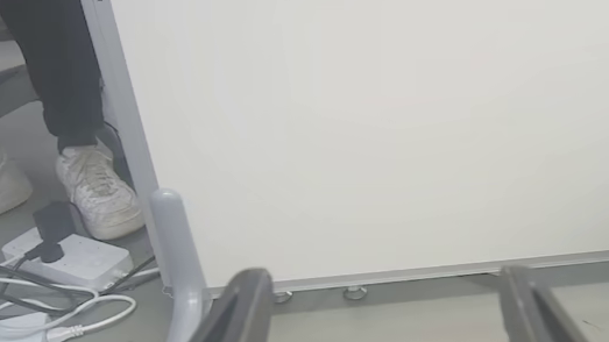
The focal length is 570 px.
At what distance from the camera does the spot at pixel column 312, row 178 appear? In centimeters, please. Approx. 76.1 cm
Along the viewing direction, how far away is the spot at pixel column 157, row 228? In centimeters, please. Approx. 79.2 cm
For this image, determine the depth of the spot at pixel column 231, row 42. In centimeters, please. Approx. 68.1 cm
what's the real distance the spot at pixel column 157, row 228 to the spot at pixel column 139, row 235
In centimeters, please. Approx. 39.6 cm
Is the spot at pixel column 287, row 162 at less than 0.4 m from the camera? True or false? False
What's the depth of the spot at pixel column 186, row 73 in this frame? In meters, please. Approx. 0.699 m
